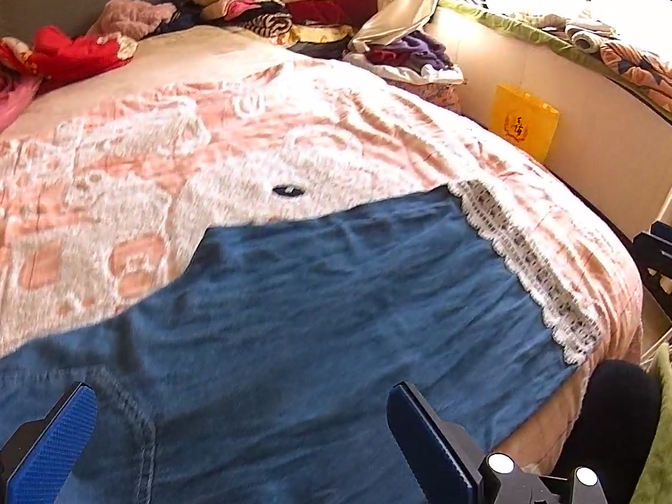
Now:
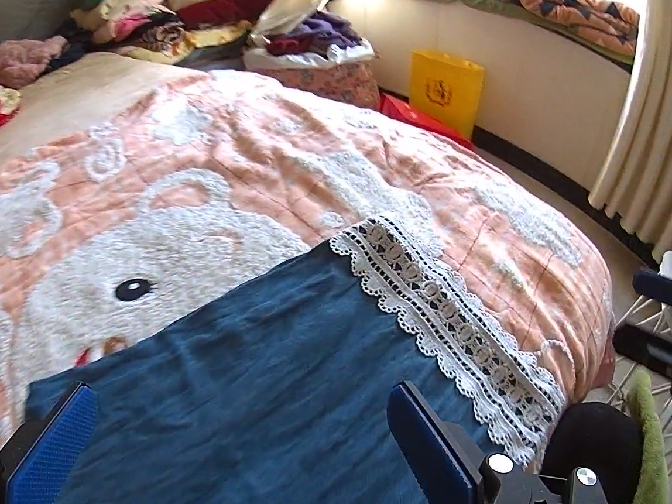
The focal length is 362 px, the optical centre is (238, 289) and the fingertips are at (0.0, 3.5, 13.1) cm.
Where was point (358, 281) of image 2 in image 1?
[465, 216]
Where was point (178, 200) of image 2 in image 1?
[319, 143]
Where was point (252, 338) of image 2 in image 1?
[397, 228]
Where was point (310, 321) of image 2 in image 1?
[436, 227]
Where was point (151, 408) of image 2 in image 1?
[321, 258]
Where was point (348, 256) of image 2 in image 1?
[459, 197]
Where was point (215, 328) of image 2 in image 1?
[369, 217]
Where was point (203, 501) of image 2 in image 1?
[364, 327]
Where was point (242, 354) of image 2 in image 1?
[390, 237]
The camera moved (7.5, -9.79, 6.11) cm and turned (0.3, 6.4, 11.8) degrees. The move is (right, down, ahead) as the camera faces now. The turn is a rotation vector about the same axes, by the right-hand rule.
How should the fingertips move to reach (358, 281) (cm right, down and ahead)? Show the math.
In image 1: (465, 216)
Lens distortion: too large to triangulate
Depth by eye ≈ 23.5 cm
Right of the camera ≈ 8.1 cm
Down from the camera ≈ -0.5 cm
Offset = (right, down, depth) − fingertips = (8.1, -0.5, 23.5) − (0.0, 3.5, 13.1) = (8.1, -4.0, 10.4) cm
Is that point where the fingertips would close? no
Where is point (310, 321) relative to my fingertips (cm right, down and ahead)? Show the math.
In image 1: (436, 227)
Lens distortion: too large to triangulate
Depth by eye ≈ 21.8 cm
Right of the camera = (x − centre x) × depth ÷ focal length = (310 − 238) × 21.8 ÷ 362 = 4.3 cm
Down from the camera = (y − centre y) × depth ÷ focal length = (321 − 289) × 21.8 ÷ 362 = 1.9 cm
Offset = (right, down, depth) − fingertips = (4.3, 1.9, 21.8) − (0.0, 3.5, 13.1) = (4.3, -1.6, 8.7) cm
Is that point where the fingertips would close? no
